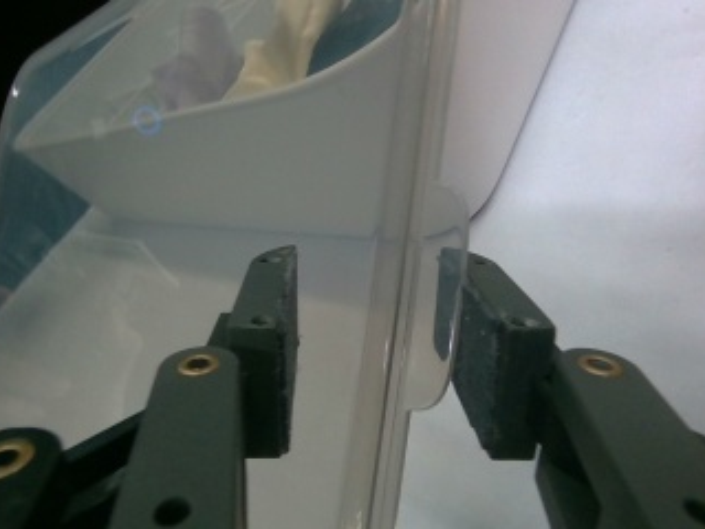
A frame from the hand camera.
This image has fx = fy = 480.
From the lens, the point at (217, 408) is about 6.0cm away.
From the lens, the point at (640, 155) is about 15.9cm away.
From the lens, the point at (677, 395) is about 11.3cm away.
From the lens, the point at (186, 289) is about 24.2cm away.
